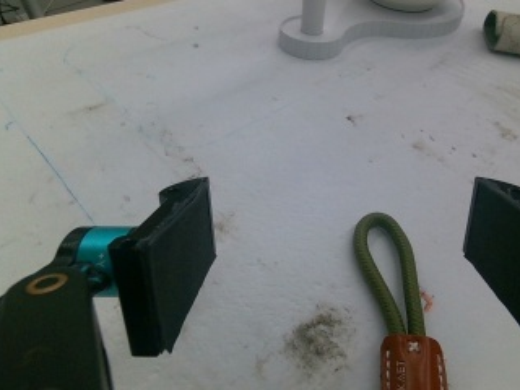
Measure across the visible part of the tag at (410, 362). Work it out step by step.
Physical span ≈ 2.3 cm
Opposite edges: (381, 362), (442, 362)
Span in pixels = 442 - 381 = 61 px
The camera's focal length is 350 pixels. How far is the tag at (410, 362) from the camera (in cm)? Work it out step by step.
Distance from the camera = focal length · physical span / span in pixels = 350 · 2.3 / 61 = 13.2 cm
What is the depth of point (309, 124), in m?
0.24
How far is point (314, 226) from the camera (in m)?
0.18
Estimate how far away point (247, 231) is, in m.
0.18
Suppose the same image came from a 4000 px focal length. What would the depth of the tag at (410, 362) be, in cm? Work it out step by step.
Distance from the camera = focal length · physical span / span in pixels = 4000 · 2.3 / 61 = 150.8 cm
